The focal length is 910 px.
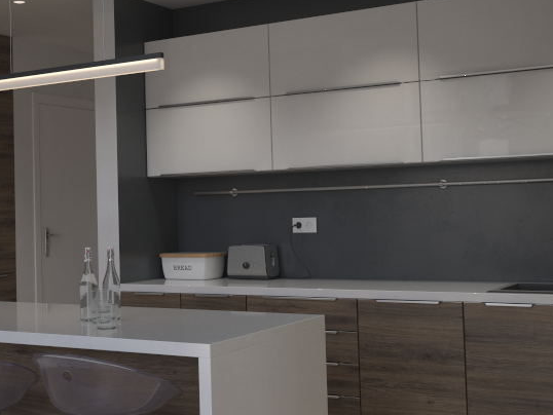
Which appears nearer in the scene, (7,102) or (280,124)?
(280,124)

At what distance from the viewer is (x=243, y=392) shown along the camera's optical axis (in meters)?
2.82

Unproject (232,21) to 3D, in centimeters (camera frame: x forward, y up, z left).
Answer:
(538, 111, 26)

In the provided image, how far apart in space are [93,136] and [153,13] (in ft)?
5.98

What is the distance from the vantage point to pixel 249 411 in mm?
2856

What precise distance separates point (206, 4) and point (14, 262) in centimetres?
224

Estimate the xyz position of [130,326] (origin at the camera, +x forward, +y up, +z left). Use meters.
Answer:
(3.12, -0.41, 0.50)

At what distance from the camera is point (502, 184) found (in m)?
4.68

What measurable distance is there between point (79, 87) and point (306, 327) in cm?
416

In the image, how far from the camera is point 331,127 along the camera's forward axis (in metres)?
4.75

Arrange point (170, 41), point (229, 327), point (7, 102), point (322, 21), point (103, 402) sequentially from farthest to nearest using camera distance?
point (7, 102)
point (170, 41)
point (322, 21)
point (229, 327)
point (103, 402)

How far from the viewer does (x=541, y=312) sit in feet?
13.2

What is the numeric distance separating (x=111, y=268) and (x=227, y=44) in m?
2.10

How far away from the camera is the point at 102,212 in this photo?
5090 millimetres

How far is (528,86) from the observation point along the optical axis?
430 cm

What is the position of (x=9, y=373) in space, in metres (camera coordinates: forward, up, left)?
(2.94, -0.54, 0.87)

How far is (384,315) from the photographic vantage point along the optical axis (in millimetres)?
4330

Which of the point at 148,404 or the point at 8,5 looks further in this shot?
the point at 8,5

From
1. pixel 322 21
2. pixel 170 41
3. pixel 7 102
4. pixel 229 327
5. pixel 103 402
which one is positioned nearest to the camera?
pixel 103 402

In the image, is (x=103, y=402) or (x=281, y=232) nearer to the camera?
(x=103, y=402)

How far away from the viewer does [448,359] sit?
4.19 metres

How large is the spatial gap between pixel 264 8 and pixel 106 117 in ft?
3.68

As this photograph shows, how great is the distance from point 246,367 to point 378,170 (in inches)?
91.7
